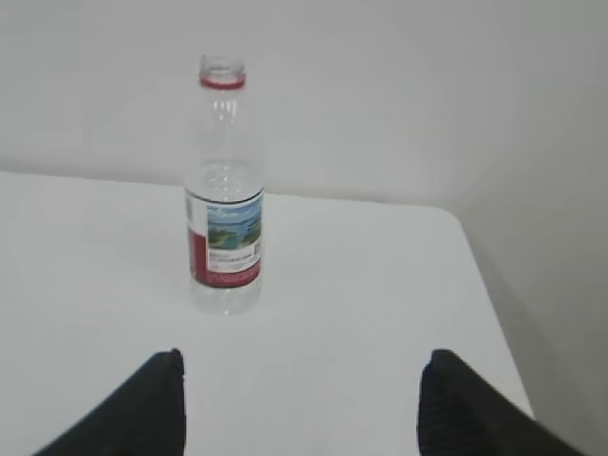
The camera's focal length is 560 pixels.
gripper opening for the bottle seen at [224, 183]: 0.059 m.
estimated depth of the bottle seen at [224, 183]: 0.416 m.
